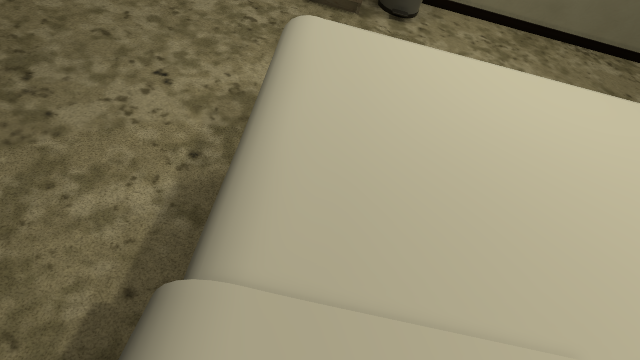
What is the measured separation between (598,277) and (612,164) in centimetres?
32.4

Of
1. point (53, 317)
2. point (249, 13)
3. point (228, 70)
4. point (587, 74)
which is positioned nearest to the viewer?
point (53, 317)

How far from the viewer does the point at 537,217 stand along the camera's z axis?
2.251 feet

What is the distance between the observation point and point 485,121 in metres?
0.84

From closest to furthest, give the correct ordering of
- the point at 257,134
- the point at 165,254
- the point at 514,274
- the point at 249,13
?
the point at 514,274
the point at 257,134
the point at 165,254
the point at 249,13

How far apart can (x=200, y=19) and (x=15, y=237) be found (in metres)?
1.27

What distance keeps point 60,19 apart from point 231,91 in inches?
30.86

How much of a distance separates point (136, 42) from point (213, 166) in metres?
0.75

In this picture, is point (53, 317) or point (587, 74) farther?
point (587, 74)

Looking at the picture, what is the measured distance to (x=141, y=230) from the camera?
3.762ft

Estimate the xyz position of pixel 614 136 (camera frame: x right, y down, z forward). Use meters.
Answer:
(0.648, -0.096, 0.913)

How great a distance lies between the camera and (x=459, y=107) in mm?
857

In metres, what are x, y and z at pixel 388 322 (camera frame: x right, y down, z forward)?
(0.078, 0.162, 0.472)

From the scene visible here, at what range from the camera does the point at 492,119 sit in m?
0.85

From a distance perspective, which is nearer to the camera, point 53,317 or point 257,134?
point 257,134

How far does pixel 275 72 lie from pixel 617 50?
2800 millimetres

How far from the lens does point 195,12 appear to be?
1.96 m

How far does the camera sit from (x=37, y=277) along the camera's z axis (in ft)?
3.29

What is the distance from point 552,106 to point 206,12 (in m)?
1.62

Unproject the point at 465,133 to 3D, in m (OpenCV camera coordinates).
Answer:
(0.281, -0.090, 0.800)

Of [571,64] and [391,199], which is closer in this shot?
[391,199]

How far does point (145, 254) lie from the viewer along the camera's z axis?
1.10m

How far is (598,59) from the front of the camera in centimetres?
261.6
